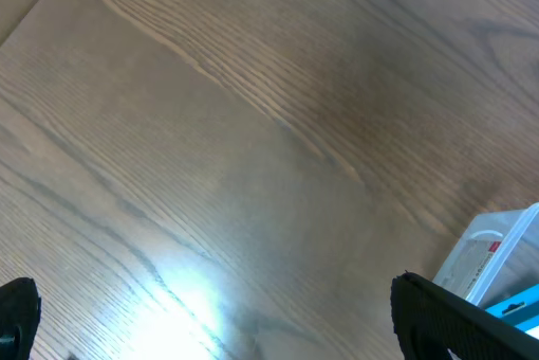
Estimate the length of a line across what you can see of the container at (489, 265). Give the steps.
Actual size ≈ 10.0 cm
Edge pixels: (491, 213), (507, 296)
Apparent size = √((507 − 491)² + (296 − 213)²) = 85 px
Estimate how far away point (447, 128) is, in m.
0.423
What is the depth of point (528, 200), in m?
0.405
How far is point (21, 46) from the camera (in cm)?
48.2
